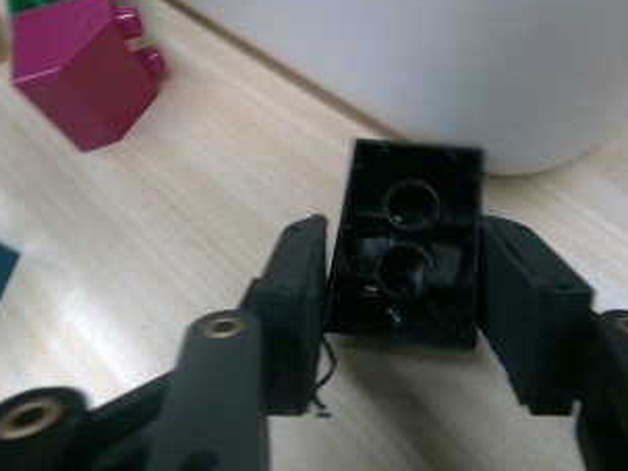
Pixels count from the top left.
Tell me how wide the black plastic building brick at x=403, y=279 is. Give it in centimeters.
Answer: 2.8 cm
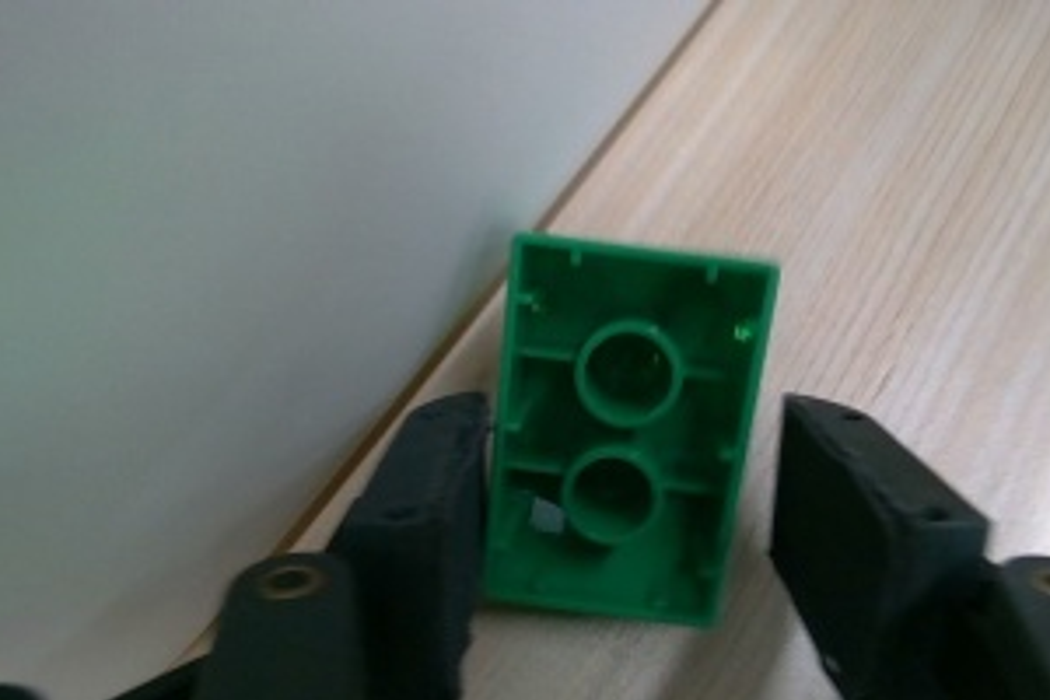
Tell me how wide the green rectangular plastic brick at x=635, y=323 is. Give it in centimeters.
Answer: 2.9 cm
